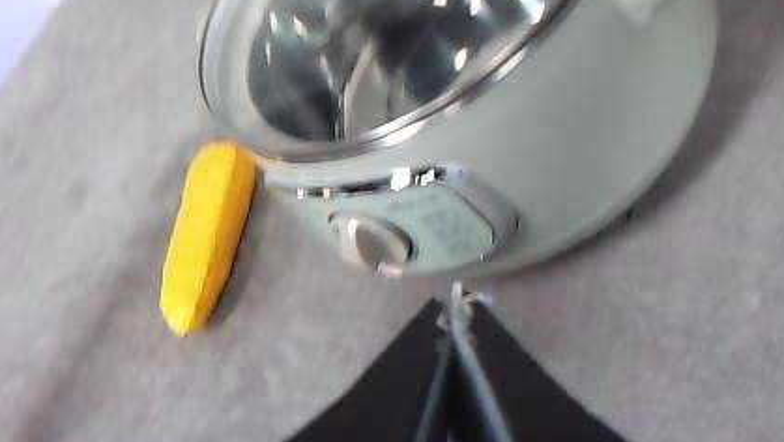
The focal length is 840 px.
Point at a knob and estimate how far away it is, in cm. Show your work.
Location: (369, 242)
Edge pixels: (331, 226), (409, 258)
Span in pixels = √((409 - 331)² + (258 - 226)²) = 84 px
Physical span ≈ 3.8 cm
Depth = focal length × physical span / span in pixels = 840 × 3.8 / 84 = 38.0 cm
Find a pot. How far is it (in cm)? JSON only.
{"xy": [461, 34], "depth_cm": 51.2}
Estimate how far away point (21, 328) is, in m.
0.65
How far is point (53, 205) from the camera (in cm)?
72.5
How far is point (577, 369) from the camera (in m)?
0.39
